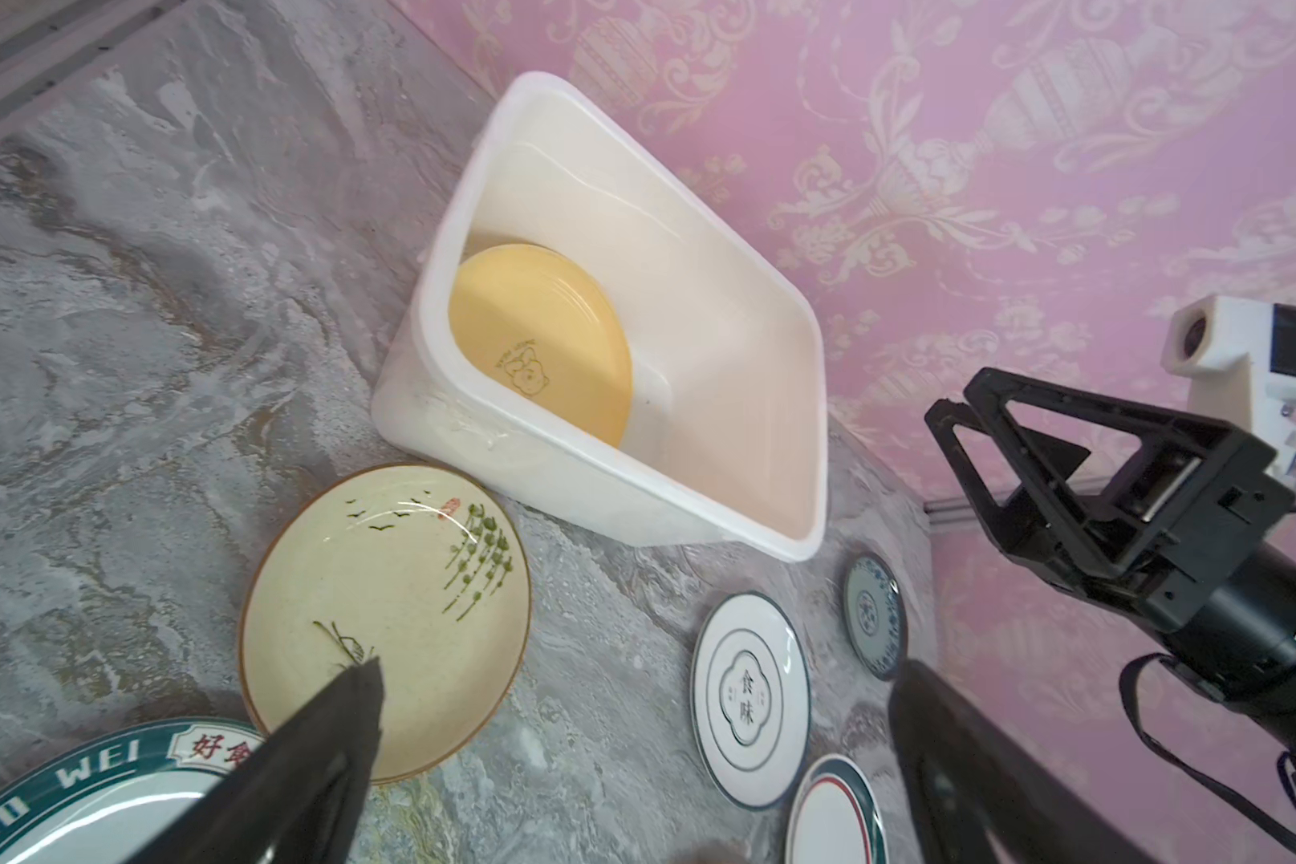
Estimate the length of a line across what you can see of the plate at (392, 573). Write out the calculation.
Physical size ≈ 17.5 cm
Edge pixels: (265, 557), (515, 674)
Size in pixels = √((515 − 265)² + (674 − 557)²) = 276 px
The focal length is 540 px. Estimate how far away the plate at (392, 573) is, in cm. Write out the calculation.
Depth = focal length × physical size / size in pixels = 540 × 17.5 / 276 = 34.2 cm
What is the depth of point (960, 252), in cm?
58.9
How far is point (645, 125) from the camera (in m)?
0.567
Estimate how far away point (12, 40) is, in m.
0.350
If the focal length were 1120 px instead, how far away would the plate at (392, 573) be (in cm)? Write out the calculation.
Depth = focal length × physical size / size in pixels = 1120 × 17.5 / 276 = 71.0 cm
